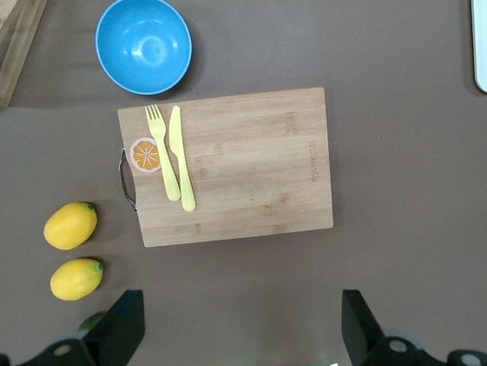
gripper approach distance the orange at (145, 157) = 38 cm
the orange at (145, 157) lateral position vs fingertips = 18 cm left
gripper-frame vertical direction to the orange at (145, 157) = up
